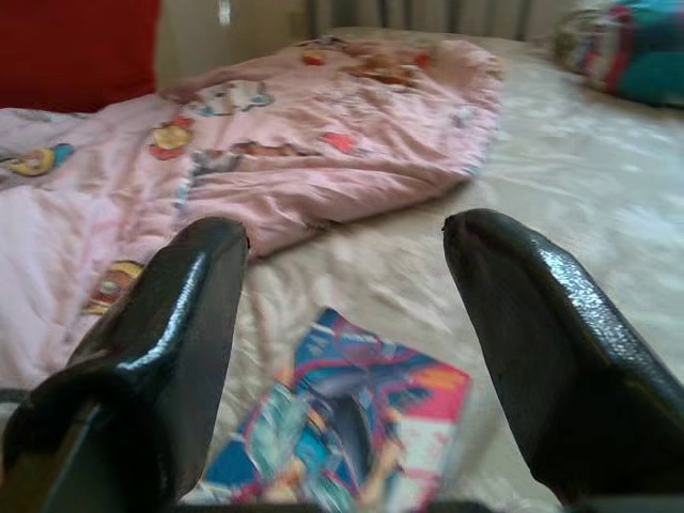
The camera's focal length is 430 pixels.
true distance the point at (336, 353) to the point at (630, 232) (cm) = 42.5
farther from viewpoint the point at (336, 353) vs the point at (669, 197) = point at (669, 197)
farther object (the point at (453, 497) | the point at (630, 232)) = point at (630, 232)
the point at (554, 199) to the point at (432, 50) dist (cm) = 58.5
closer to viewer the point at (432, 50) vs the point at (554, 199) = point at (554, 199)
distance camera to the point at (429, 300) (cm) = 44.8
